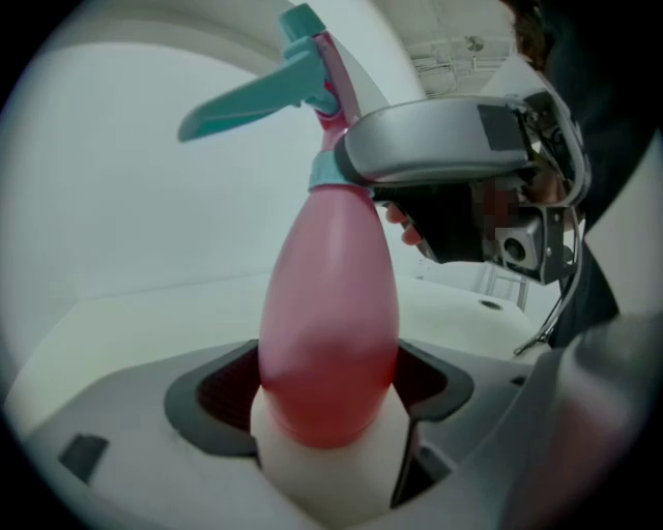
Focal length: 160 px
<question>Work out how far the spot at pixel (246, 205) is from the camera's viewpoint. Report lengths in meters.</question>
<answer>approx. 0.337 m</answer>
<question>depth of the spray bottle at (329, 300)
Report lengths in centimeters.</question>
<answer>approx. 6.4 cm</answer>
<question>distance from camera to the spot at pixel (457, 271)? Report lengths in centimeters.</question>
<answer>approx. 119.6 cm</answer>
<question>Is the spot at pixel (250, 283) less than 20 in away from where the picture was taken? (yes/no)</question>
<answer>yes</answer>
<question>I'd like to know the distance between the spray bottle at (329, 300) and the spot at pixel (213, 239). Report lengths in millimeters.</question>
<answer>approx. 356 mm</answer>
